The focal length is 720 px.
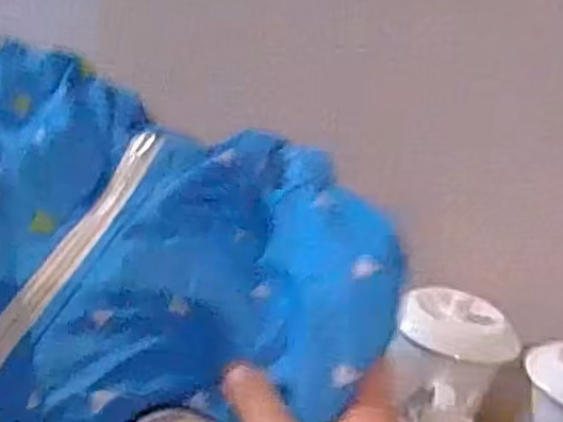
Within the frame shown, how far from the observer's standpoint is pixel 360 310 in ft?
1.072

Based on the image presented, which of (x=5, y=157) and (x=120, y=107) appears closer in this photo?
(x=5, y=157)

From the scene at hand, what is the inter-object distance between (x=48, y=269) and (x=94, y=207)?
0.133 ft

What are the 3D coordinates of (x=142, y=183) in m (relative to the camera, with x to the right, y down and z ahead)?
(-0.070, -0.014, 0.362)

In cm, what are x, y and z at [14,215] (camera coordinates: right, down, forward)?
(-13.5, 0.1, 35.3)

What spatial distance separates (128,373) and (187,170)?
0.110 m

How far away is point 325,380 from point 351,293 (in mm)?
39

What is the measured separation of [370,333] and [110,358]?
114 millimetres

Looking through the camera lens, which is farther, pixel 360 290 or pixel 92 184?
pixel 92 184

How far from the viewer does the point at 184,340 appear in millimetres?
332

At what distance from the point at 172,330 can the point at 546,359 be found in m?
0.265

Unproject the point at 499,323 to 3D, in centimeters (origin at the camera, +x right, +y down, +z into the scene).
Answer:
(13.4, 7.4, 50.5)

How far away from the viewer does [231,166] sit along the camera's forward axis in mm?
376

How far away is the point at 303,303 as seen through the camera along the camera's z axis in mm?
339

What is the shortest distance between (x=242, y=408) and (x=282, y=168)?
125 millimetres

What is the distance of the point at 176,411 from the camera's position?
1.022ft

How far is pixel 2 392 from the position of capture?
1.007 feet

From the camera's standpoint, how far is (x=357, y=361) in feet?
1.056

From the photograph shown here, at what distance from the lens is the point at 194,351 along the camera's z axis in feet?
1.088

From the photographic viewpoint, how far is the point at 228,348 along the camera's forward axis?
0.337 m

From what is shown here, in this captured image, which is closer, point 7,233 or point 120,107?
point 7,233
